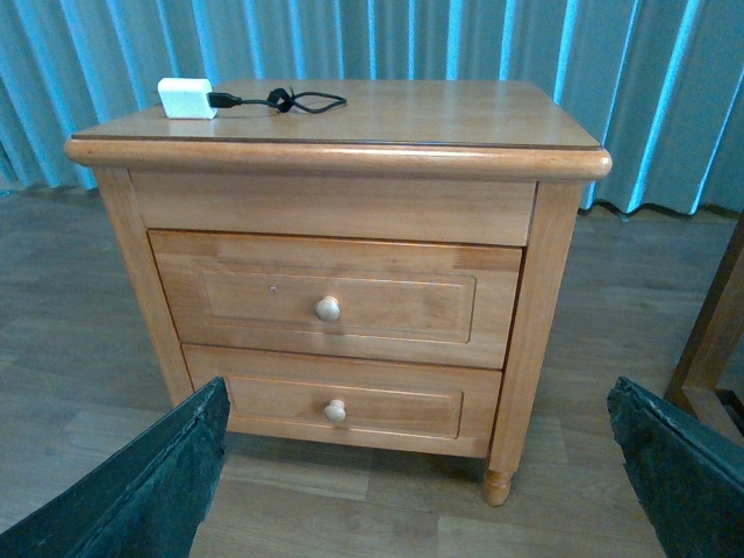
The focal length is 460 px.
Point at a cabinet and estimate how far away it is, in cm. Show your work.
Position in the image: (529, 292)
Endpoints: (96, 176), (555, 307)
Apparent size = sqrt((555 - 96)^2 + (307 - 176)^2) = 477 px
Real size ≈ 46.5 cm
Distance from the camera = focal length * real size / apparent size = 460 * 46.5 / 477 = 44.8 cm
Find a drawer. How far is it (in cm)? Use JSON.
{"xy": [257, 297], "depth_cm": 49.7}
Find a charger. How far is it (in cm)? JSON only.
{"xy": [187, 98], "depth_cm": 46.0}
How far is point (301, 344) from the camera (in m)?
0.52
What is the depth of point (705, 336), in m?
0.69
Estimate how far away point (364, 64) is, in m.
1.36
